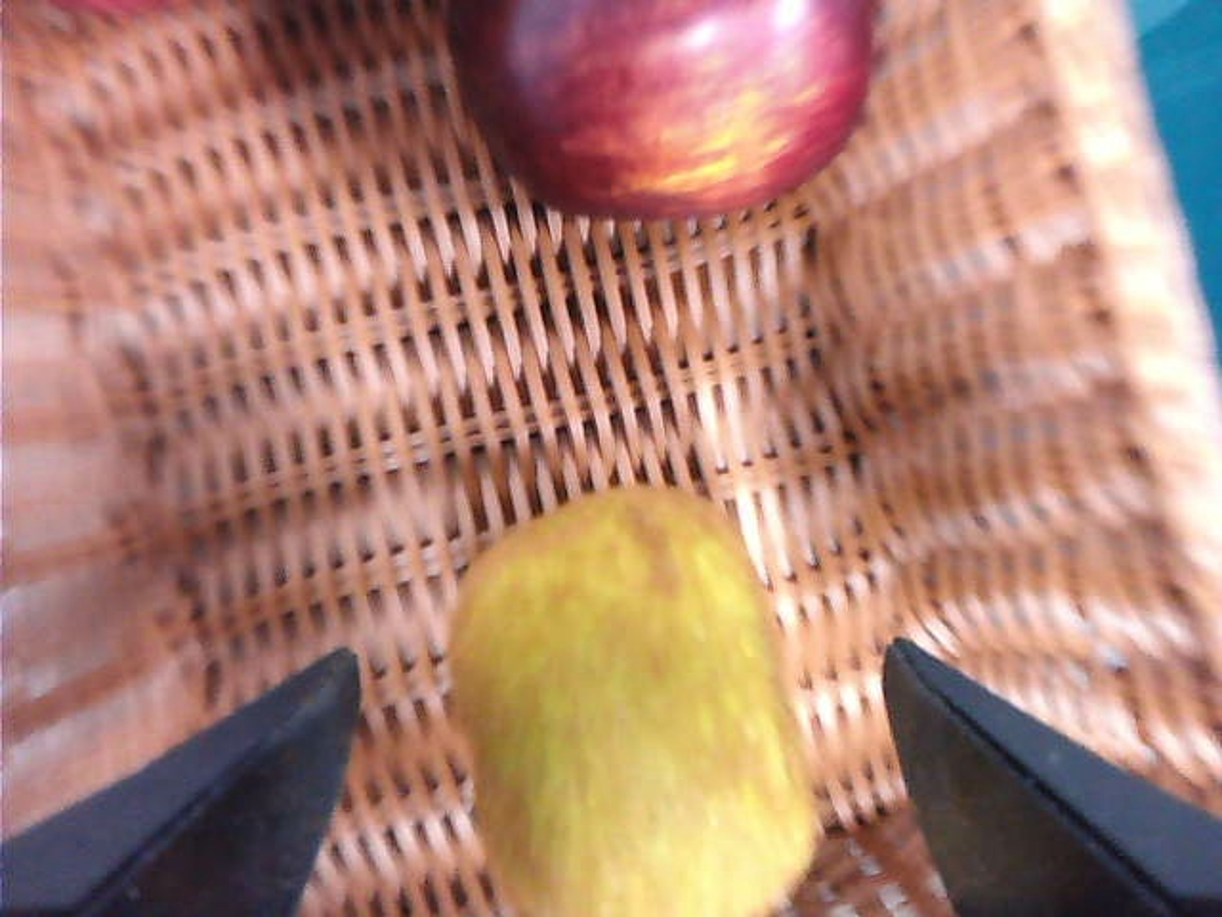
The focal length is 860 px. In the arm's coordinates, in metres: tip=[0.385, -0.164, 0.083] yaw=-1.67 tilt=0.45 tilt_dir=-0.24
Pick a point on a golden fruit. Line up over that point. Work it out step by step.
Golden fruit: at (631, 709)
Spot straight below the gripper: (632, 667)
Gap right in the picture ~ 0.000 m
Gap up in the picture ~ -0.005 m
Picture right, in the arm's axes = (cos(yaw), sin(yaw)) = (cos(-1.67), sin(-1.67)) = (-0.099, -0.995)
Picture up, in the arm's axes = (-sin(yaw), cos(yaw)) = (0.995, -0.099)
Move = gap right * picture right + gap up * picture up = 0.000 * (-0.099, -0.995) + (-0.005) * (0.995, -0.099) = (-0.005, 0.000) m
Target = tip + move = (0.385, -0.164) + (-0.005, 0.000) = (0.380, -0.164) m
Length of the move = sqrt((-0.005)**2 + 0.000**2) = 0.005 m
Lined up to begin with (within 0.02 m)? 0.005 < 0.02, so yes
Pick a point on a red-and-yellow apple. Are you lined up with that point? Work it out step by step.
Red-and-yellow apple: at (659, 86)
Spot straight below the gripper: (632, 667)
Gap right in the picture ~ 0.003 m
Gap up in the picture ~ 0.080 m
Picture right, in the arm's axes = (cos(yaw), sin(yaw)) = (cos(-1.67), sin(-1.67)) = (-0.099, -0.995)
Picture up, in the arm's axes = (-sin(yaw), cos(yaw)) = (0.995, -0.099)
Move = gap right * picture right + gap up * picture up = 0.003 * (-0.099, -0.995) + 0.080 * (0.995, -0.099) = (0.079, -0.011) m
Target = tip + move = (0.385, -0.164) + (0.079, -0.011) = (0.464, -0.175) m
Length of the move = sqrt(0.079**2 + (-0.011)**2) = 0.080 m
Lined up (within 0.02 m)? 0.080 >= 0.02, so no
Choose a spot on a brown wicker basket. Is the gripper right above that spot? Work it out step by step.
Brown wicker basket: at (289, 344)
Spot straight below the gripper: (632, 667)
Gap right in the picture ~ -0.062 m
Gap up in the picture ~ 0.055 m
Picture right, in the arm's axes = (cos(yaw), sin(yaw)) = (cos(-1.67), sin(-1.67)) = (-0.099, -0.995)
Picture up, in the arm's axes = (-sin(yaw), cos(yaw)) = (0.995, -0.099)
Move = gap right * picture right + gap up * picture up = -0.062 * (-0.099, -0.995) + 0.055 * (0.995, -0.099) = (0.061, 0.056) m
Target = tip + move = (0.385, -0.164) + (0.061, 0.056) = (0.446, -0.108) m
Length of the move = sqrt(0.061**2 + 0.056**2) = 0.083 m
Lined up (within 0.02 m)? 0.083 >= 0.02, so no
